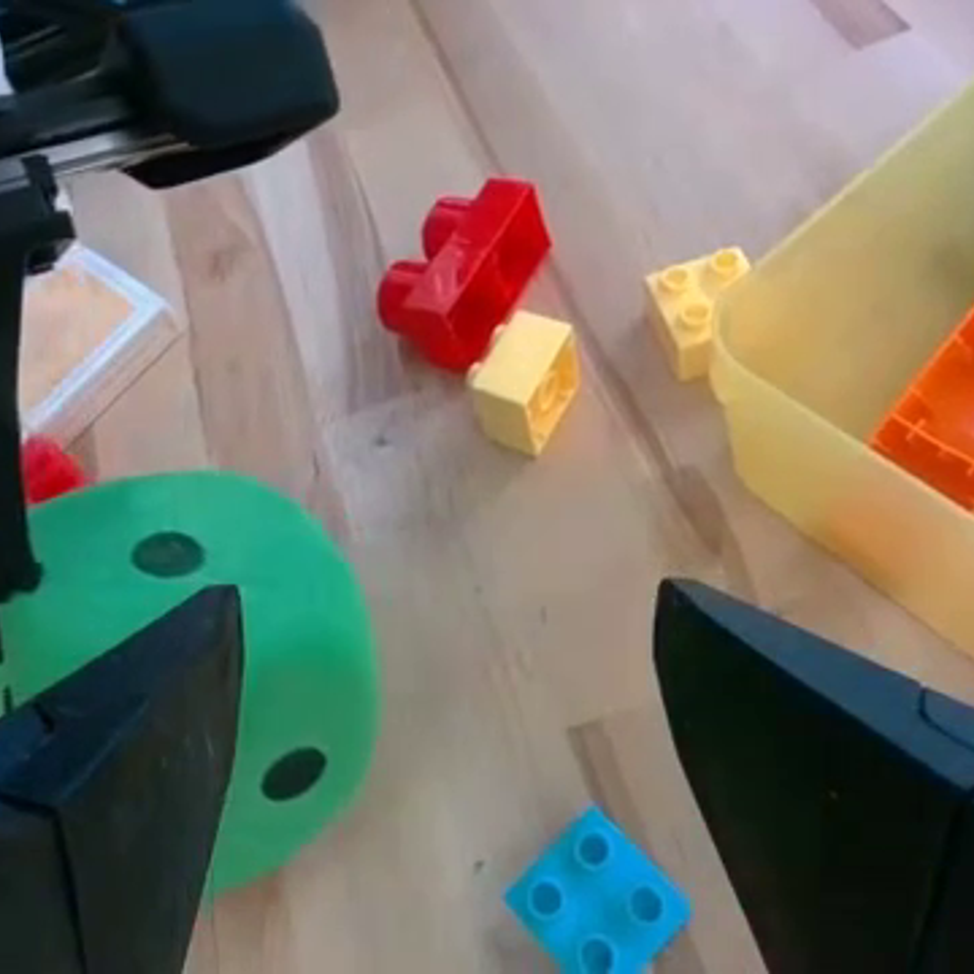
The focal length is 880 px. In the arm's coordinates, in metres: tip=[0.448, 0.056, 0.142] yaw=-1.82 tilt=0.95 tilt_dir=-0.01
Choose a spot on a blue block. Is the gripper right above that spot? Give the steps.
Blue block: pixel (596, 894)
Spot straight below the gripper: (592, 824)
Error right in the picture ~ -0.001 m
Error up in the picture ~ -0.015 m
Picture right, in the arm's axes = (cos(yaw), sin(yaw)) = (cos(-1.82), sin(-1.82)) = (-0.247, -0.969)
Picture up, in the arm's axes = (-sin(yaw), cos(yaw)) = (0.969, -0.247)
Move = error right * picture right + error up * picture up = -0.001 * (-0.247, -0.969) + (-0.015) * (0.969, -0.247) = (-0.014, 0.005) m
Goal = tip + move = (0.448, 0.056) + (-0.014, 0.005) = (0.434, 0.061) m
Distance to move = sqrt((-0.014)**2 + 0.005**2) = 0.015 m
Lined up (within 0.02 m)? 0.015 < 0.02, so yes
